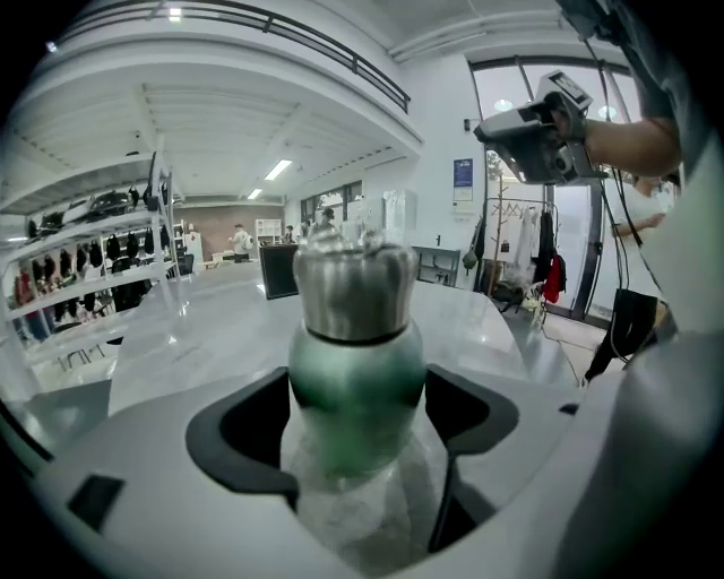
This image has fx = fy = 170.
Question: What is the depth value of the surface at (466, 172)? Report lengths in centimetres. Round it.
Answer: 207 cm

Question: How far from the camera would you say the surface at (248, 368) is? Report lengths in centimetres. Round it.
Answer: 16 cm

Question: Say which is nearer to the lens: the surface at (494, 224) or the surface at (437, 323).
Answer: the surface at (437, 323)

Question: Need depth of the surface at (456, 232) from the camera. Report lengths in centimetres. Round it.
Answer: 242 cm

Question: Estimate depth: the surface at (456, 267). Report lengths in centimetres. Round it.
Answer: 248 cm

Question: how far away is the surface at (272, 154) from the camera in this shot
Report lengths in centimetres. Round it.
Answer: 244 cm

